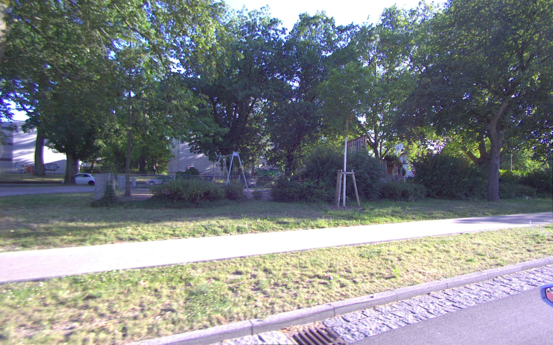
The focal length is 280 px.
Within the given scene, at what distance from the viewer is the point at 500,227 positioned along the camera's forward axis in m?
7.89

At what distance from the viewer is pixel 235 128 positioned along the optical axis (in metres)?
29.0

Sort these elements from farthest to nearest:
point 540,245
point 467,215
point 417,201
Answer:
1. point 417,201
2. point 467,215
3. point 540,245

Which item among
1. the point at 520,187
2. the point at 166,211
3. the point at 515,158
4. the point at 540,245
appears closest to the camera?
the point at 540,245

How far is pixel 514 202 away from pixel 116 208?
16.9m

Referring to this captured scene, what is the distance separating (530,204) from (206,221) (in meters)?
14.8

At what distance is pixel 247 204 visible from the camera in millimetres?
9964

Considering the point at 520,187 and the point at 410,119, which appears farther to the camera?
the point at 520,187

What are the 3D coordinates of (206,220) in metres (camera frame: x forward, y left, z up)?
(7.25, 1.85, -1.13)

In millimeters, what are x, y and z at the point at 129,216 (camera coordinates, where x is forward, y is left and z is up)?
(7249, 3809, -1026)

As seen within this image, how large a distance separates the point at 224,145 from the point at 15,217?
2222 centimetres

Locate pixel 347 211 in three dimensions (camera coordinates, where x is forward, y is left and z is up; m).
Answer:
(9.13, -2.22, -1.13)

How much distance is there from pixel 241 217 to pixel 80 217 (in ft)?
12.8

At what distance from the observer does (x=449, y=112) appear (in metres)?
13.4

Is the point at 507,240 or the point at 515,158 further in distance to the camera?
the point at 515,158

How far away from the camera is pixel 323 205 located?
982 cm

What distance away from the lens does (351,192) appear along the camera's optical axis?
1251 cm

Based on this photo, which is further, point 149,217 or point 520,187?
point 520,187

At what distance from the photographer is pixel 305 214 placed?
28.4ft

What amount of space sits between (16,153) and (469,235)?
68.0 meters

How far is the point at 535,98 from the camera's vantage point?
14246mm

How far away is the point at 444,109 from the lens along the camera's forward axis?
46.0ft

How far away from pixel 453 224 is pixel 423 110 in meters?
8.90
